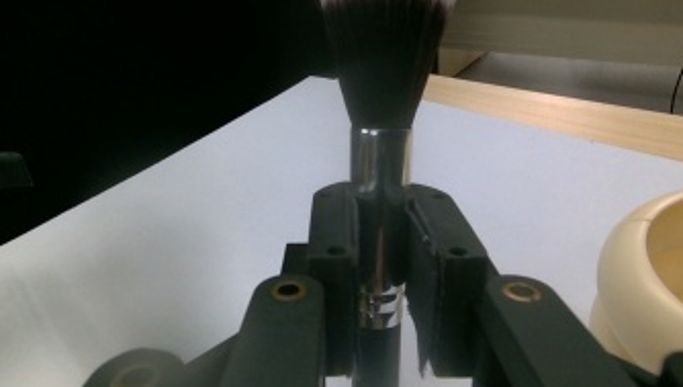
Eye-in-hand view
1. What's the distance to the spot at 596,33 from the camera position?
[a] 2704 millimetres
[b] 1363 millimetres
[b] 1363 millimetres
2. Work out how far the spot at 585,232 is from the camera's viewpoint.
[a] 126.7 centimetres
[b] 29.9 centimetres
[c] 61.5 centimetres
[b] 29.9 centimetres
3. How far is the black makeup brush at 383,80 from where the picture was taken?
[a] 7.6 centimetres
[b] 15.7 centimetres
[a] 7.6 centimetres
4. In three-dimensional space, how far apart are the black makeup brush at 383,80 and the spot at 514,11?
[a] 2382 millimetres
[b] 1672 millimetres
[b] 1672 millimetres
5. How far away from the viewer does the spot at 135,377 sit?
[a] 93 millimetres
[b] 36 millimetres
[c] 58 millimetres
[c] 58 millimetres
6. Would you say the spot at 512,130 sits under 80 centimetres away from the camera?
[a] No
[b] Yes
[b] Yes
